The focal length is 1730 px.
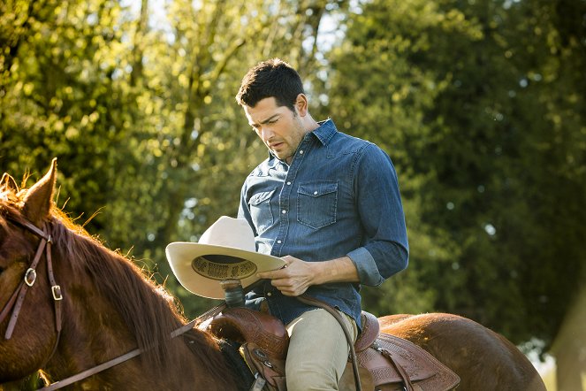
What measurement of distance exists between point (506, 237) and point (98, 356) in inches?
1943

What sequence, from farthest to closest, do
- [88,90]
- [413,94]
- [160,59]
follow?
1. [413,94]
2. [160,59]
3. [88,90]

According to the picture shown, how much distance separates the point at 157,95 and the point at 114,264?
883 inches

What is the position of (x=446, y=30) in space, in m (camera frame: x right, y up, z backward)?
(4.99, 5.35, -56.22)

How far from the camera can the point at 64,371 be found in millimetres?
7738

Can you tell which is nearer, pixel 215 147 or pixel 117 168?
pixel 117 168

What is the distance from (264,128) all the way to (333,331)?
1.37 meters

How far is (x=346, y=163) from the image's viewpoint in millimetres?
9578

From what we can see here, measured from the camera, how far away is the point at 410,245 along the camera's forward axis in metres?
46.8

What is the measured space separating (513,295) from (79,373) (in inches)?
1873

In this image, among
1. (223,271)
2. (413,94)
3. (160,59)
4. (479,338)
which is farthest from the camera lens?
(413,94)

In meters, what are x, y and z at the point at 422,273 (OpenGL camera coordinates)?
(3.64, -2.20, -48.81)

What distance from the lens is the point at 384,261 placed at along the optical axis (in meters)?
9.32

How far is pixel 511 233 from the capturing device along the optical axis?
5644cm

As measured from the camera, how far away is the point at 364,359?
9680 millimetres

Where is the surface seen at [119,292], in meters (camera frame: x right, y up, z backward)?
(-0.81, -0.45, -8.12)

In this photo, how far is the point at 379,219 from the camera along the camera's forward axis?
9.34m

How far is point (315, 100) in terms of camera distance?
46.0 m

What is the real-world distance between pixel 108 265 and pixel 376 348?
2.41 m

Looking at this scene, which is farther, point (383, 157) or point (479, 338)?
point (479, 338)

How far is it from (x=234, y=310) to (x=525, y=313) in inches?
1840

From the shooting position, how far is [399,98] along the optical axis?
49219mm

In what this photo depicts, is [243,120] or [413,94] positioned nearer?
[243,120]
